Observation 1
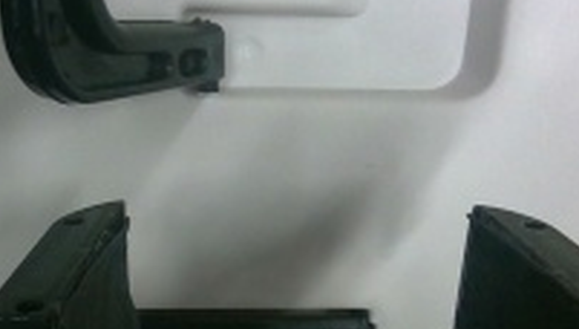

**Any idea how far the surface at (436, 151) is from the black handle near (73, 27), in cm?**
My estimate is 7.5 centimetres.

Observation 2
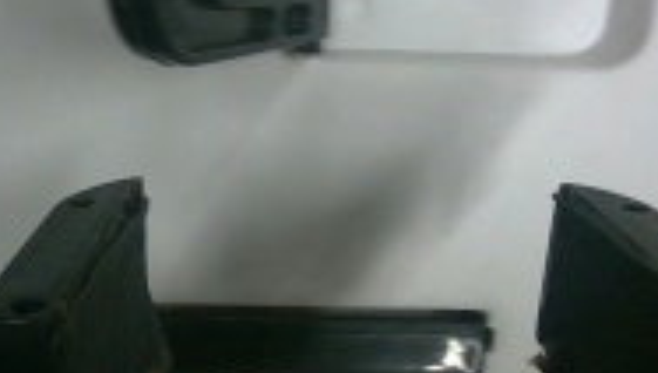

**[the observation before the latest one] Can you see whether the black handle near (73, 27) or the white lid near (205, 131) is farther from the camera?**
Probably the white lid.

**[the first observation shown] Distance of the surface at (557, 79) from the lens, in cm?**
I'd say 12.7 centimetres.

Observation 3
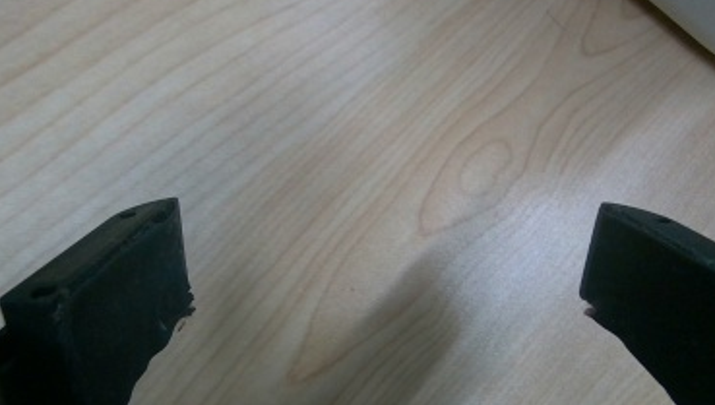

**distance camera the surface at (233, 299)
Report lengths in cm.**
Close to 11.5 centimetres.

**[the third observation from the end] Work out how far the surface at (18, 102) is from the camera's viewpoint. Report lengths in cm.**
Close to 11.5 centimetres.

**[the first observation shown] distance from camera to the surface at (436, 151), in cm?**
12.7 centimetres.

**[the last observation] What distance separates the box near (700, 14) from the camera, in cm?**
It's roughly 16.0 centimetres from the lens.

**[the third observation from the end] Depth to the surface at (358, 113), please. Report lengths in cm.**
Maybe 12.4 centimetres.

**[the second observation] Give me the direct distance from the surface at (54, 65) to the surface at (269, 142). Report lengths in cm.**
Roughly 3.7 centimetres.

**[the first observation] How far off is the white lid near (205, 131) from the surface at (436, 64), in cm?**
It comes to 4.7 centimetres.

